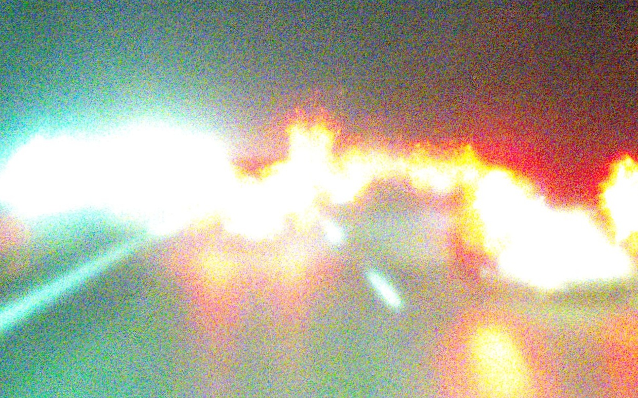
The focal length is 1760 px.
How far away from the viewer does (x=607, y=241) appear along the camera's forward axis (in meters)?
18.0

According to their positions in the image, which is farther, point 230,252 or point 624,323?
point 230,252

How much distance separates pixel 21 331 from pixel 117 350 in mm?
2483

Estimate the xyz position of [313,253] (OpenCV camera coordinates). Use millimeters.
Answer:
(-89, 888, 29184)

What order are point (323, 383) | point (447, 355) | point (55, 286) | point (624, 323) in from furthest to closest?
point (55, 286) > point (624, 323) > point (447, 355) > point (323, 383)

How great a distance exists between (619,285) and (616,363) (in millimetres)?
4310

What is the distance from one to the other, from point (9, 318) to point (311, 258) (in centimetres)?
1249

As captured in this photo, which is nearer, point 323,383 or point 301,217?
point 323,383

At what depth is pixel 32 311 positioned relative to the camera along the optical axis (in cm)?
1785

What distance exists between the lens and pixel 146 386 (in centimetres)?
1138

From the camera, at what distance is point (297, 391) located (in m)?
11.8

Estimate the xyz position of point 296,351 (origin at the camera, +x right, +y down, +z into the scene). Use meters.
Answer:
(-0.18, 1.22, 14.15)

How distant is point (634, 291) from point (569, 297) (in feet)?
2.22

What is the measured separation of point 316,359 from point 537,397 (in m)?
2.49

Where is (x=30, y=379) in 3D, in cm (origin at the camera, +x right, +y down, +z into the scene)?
(-202, 126, 1235)

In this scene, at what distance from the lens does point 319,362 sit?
44.8 feet

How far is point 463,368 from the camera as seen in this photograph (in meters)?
13.2

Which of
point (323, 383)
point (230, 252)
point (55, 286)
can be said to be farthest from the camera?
point (230, 252)

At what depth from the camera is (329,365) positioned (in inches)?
528

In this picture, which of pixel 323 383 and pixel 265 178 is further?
pixel 265 178

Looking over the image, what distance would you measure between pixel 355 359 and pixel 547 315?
16.4ft

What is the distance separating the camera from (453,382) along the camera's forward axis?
12.4m

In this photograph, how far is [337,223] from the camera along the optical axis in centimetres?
2927
